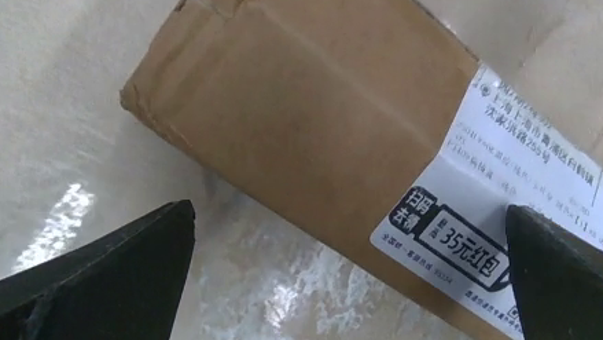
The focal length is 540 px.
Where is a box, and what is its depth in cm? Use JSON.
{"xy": [296, 70], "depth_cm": 13.0}
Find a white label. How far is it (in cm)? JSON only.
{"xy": [500, 157], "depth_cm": 15.3}
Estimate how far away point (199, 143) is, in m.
0.129
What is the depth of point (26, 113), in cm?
18.4
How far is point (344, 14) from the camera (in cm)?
13.5
